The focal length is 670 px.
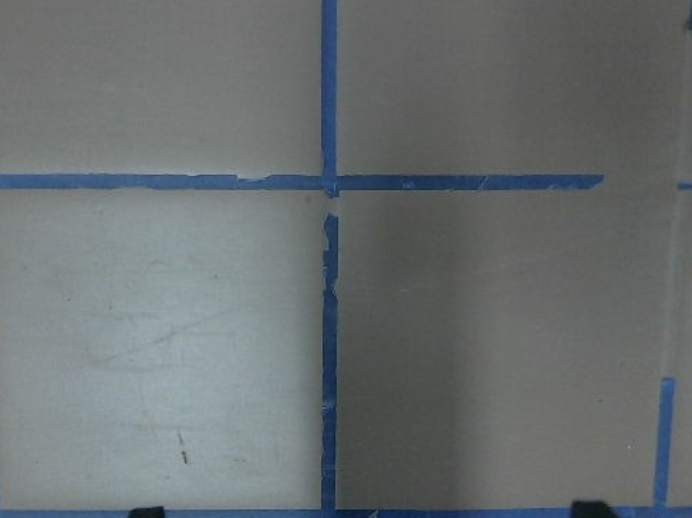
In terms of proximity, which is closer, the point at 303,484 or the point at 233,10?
the point at 233,10

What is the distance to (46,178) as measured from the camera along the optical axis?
424mm

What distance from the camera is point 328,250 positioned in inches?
17.43

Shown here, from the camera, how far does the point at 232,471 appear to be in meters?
0.463

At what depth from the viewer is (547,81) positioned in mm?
434

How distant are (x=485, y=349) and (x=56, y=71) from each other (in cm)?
33.4

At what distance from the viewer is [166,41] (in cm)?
41.4

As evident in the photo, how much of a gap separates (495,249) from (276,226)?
147 mm

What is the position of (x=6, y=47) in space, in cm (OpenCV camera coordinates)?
(-21.1, -13.2, 40.9)

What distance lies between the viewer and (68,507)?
46.0 centimetres

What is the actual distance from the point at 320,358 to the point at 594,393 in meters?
0.194

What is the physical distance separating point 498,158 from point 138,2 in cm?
24.7

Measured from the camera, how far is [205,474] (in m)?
0.462

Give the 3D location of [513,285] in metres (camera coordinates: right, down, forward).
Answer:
(0.113, 0.018, 0.454)

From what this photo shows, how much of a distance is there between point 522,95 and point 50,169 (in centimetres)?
30.7

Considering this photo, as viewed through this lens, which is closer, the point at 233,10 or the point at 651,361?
the point at 233,10

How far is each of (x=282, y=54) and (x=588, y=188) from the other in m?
0.218

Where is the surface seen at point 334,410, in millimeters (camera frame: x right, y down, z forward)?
(-8, 106, 460)

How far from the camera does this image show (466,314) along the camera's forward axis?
45.6cm

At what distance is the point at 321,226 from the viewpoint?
44.0cm
